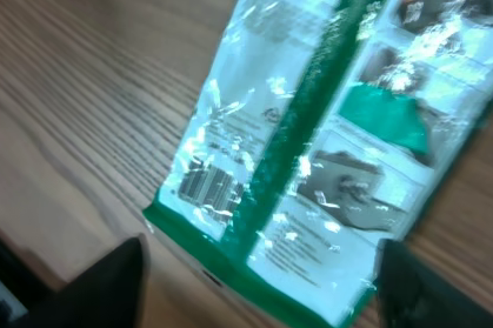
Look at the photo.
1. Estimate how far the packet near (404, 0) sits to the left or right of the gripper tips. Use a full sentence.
To line the gripper up with the packet near (404, 0), it needs to move 0.062 m to the right.
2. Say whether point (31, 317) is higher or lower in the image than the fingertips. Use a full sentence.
Point (31, 317) is lower in the image.
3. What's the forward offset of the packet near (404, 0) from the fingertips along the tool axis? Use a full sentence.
To be level with the packet near (404, 0), the gripper must still advance 0.102 m.
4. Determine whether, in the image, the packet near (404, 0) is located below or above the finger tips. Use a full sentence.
In the image, the packet near (404, 0) is above the finger tips.
